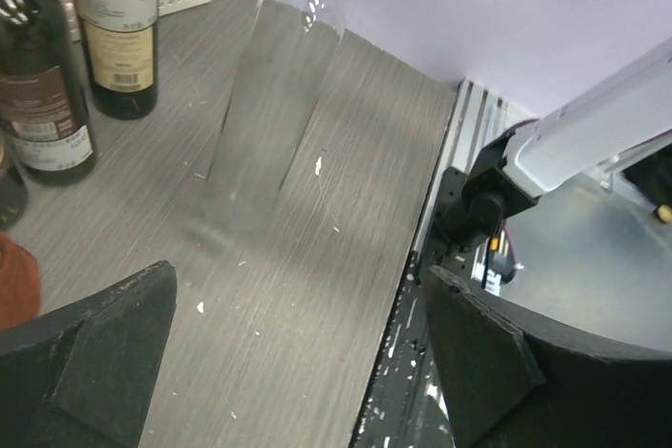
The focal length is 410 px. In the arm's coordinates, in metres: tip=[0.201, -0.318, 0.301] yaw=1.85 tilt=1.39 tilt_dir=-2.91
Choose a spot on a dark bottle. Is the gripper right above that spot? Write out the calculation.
Dark bottle: pixel (7, 25)
Where the gripper would land: (219, 383)
Error right in the picture ≈ -0.177 m
Error up in the picture ≈ 0.185 m
Picture right, in the arm's axes = (cos(yaw), sin(yaw)) = (cos(1.85), sin(1.85)) = (-0.276, 0.961)
Picture up, in the arm's axes = (-sin(yaw), cos(yaw)) = (-0.961, -0.276)
Move = error right · picture right + error up · picture up = -0.177 · (-0.276, 0.961) + 0.185 · (-0.961, -0.276) = (-0.129, -0.221) m
Target = tip + move = (0.201, -0.318) + (-0.129, -0.221) = (0.072, -0.539) m
Length of the move = √((-0.129)² + (-0.221)²) = 0.256 m
Lined up (within 0.02 m)? 0.256 ≥ 0.02, so no
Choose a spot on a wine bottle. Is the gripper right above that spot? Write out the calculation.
Wine bottle: pixel (119, 15)
Where the gripper would land: (219, 383)
Error right in the picture ≈ -0.131 m
Error up in the picture ≈ 0.274 m
Picture right, in the arm's axes = (cos(yaw), sin(yaw)) = (cos(1.85), sin(1.85)) = (-0.276, 0.961)
Picture up, in the arm's axes = (-sin(yaw), cos(yaw)) = (-0.961, -0.276)
Move = error right · picture right + error up · picture up = -0.131 · (-0.276, 0.961) + 0.274 · (-0.961, -0.276) = (-0.227, -0.202) m
Target = tip + move = (0.201, -0.318) + (-0.227, -0.202) = (-0.026, -0.520) m
Length of the move = √((-0.227)² + (-0.202)²) = 0.304 m
Lined up (within 0.02 m)? 0.304 ≥ 0.02, so no
